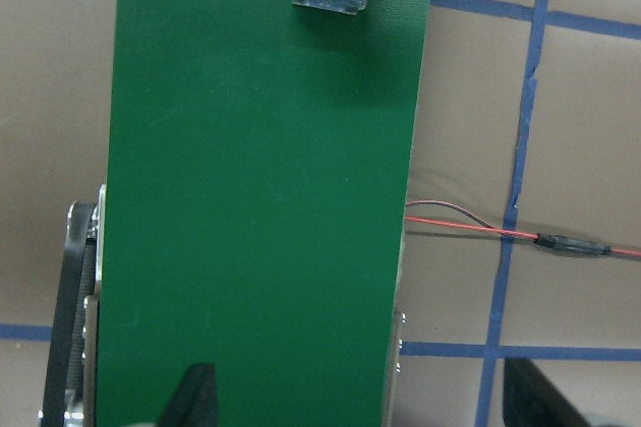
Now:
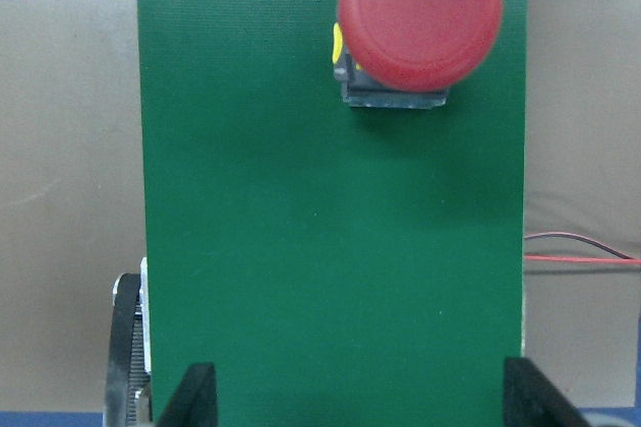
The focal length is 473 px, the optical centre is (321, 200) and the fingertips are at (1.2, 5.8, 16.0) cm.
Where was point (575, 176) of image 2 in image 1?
[458, 159]
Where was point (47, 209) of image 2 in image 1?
[5, 140]
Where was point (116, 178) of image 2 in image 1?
[73, 117]
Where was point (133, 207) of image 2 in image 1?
[86, 147]
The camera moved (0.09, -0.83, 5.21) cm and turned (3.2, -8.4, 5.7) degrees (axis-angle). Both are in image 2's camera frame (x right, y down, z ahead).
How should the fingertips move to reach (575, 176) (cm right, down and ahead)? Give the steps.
In image 1: (458, 159)
Lens distortion: small
With the camera's turn undone = (458, 159) rotated by (-3.2, 8.4, -5.7) degrees = (532, 166)
Disparity in x = 532 - 575 = -43 px
Pixels from centre = 532 - 321 = 211 px
Depth = (focal length * move right - pixels from centre * move ahead) / disparity = (473 * 0.09 - 211 * 5.21) / (-43) = (42.57 - 1099.31) / (-43) = -1056.74 / (-43) = 24.6 cm
Right of the camera = (x - centre x) * depth / focal length = (575 - 321) * 24.6 / 473 = 13.2 cm
Down from the camera = (y - centre y) * depth / focal length = (176 - 200) * 24.6 / 473 = -1.2 cm
From the fingertips = (right, down, depth) - fingertips = (13.2, -1.2, 24.6) - (1.2, 5.8, 16.0) = (12.0, -7.0, 8.6) cm
If I closed now, would that point be between the fingertips? no
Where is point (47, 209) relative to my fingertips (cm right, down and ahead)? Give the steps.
In image 1: (5, 140)
Lens distortion: small
With the camera's turn undone = (5, 140) rotated by (-3.2, 8.4, -5.7) degrees = (95, 196)
Disparity in x = 95 - 47 = 48 px
Pixels from centre = 95 - 321 = -226 px
Depth = (focal length * move right - pixels from centre * move ahead) / disparity = (473 * 0.09 - (-226) * 5.21) / 48 = (42.57 - (-1177.46)) / 48 = 1220.03 / 48 = 25.4 cm
Right of the camera = (x - centre x) * depth / focal length = (47 - 321) * 25.4 / 473 = -14.7 cm
Down from the camera = (y - centre y) * depth / focal length = (209 - 200) * 25.4 / 473 = 0.5 cm
From the fingertips = (right, down, depth) - fingertips = (-14.7, 0.5, 25.4) - (1.2, 5.8, 16.0) = (-15.9, -5.3, 9.4) cm
If I closed now, would that point be between the fingertips? no
